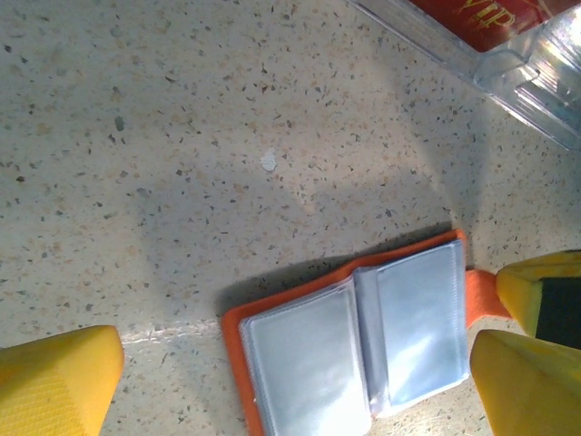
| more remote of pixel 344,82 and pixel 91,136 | pixel 344,82 |
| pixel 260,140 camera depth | 16.0 cm |
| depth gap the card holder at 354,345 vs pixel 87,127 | 4.8 cm |
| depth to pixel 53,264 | 14.1 cm |
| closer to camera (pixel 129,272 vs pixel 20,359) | pixel 20,359 |
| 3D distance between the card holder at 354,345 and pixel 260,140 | 11.4 cm |
